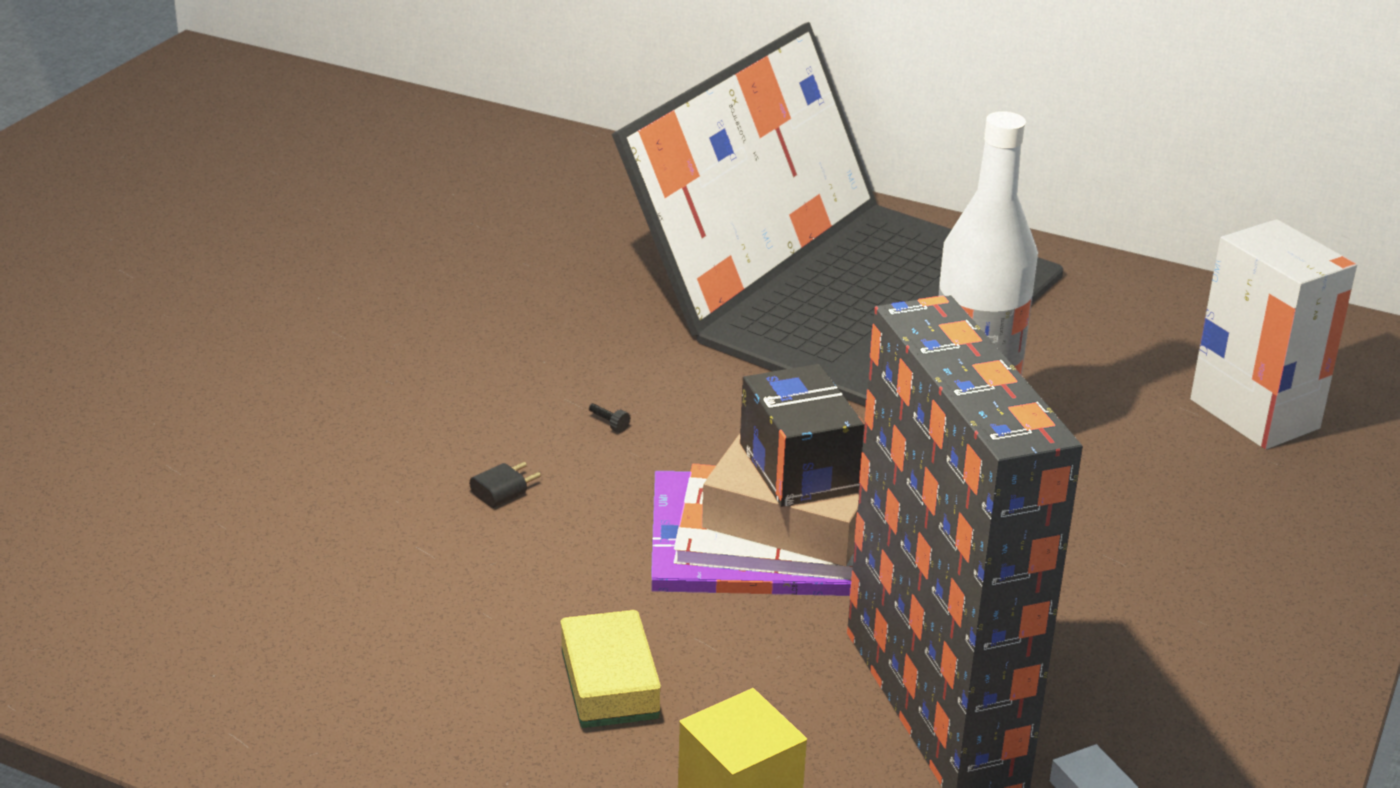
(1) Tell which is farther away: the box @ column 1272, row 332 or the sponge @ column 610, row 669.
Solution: I think the box.
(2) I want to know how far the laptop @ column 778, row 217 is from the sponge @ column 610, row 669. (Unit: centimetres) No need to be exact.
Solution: I'd say 66 cm.
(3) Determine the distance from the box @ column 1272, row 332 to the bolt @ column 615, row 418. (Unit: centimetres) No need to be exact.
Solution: Looks like 56 cm.
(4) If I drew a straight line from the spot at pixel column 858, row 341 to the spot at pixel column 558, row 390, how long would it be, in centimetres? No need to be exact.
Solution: That's roughly 28 cm.
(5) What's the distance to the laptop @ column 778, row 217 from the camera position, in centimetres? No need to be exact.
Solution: It's 199 cm away.
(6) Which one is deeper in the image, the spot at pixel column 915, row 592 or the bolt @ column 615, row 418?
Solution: My answer is the bolt @ column 615, row 418.
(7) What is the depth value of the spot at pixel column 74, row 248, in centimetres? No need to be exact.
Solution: It's 201 cm away.
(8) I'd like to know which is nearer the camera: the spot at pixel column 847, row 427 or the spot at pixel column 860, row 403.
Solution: The spot at pixel column 847, row 427 sits closer.
